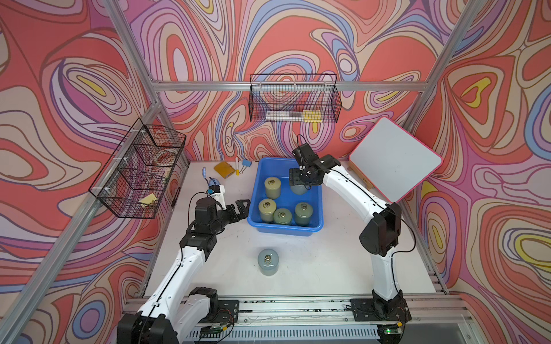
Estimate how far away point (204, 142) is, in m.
1.160
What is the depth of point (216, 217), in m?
0.652
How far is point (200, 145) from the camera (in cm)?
117.5
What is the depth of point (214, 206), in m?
0.627
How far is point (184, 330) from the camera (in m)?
0.505
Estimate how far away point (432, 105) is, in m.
0.915
